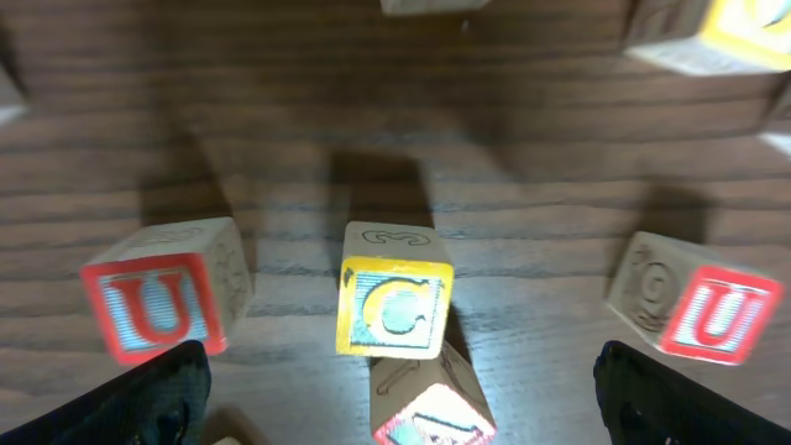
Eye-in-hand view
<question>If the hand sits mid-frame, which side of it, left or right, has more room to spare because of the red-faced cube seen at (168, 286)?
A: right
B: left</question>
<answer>A</answer>
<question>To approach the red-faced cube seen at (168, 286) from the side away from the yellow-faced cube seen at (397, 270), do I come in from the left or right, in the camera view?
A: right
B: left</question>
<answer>B</answer>
